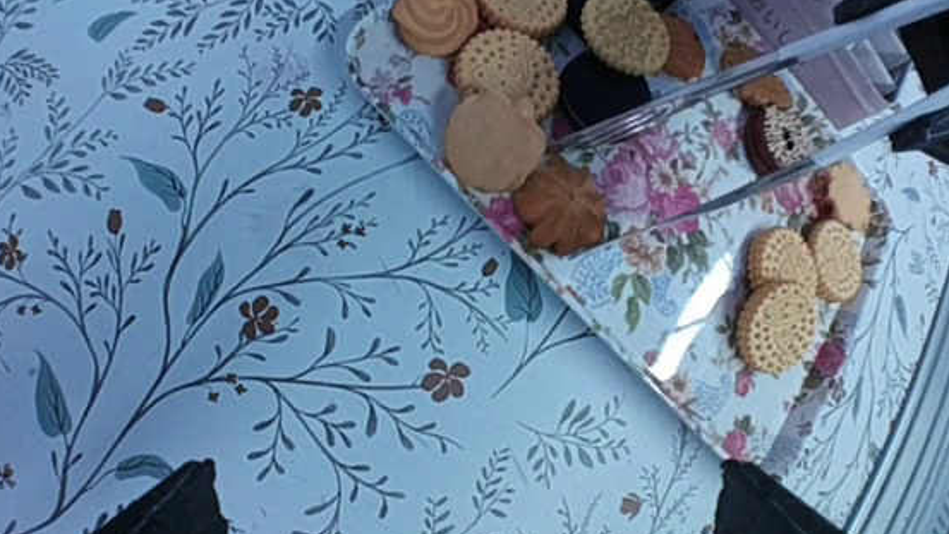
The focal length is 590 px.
In gripper-forward terms, how far away is the floral tray near (x=661, y=292) from the tips?
=> 155 mm
Is the floral tray near (x=661, y=292) on the gripper's right or left side?
=> Right
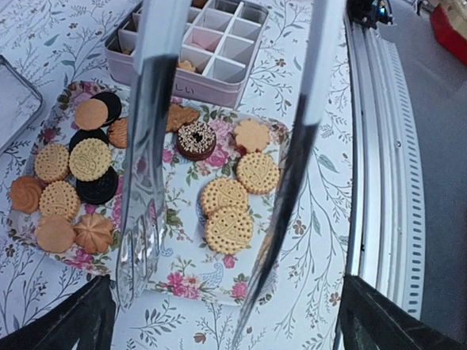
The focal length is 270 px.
In gripper-forward terms, how far away is the pink compartment box near (x=225, y=26) from the tips?
=> 332 mm
Is the floral tray near (x=192, y=272) on the gripper's right or left side?
=> Left
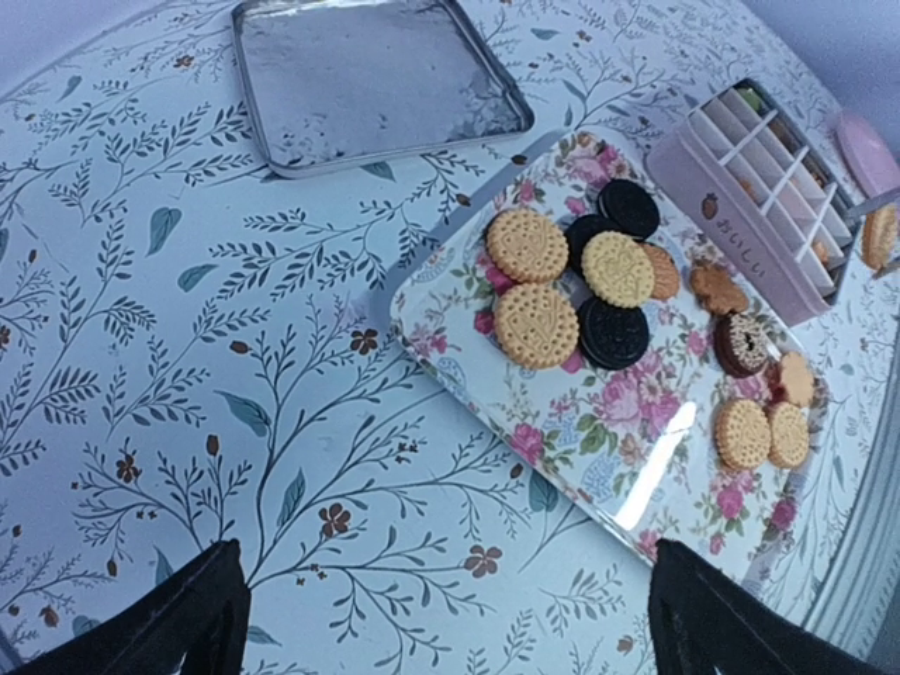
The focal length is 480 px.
In gripper-forward terms, how far away is the brown flower-shaped cookie near (x=720, y=296) from the tips?
=> 215 mm
Is the brown flower-shaped cookie near (x=720, y=296) on the gripper's right or left side?
=> Right
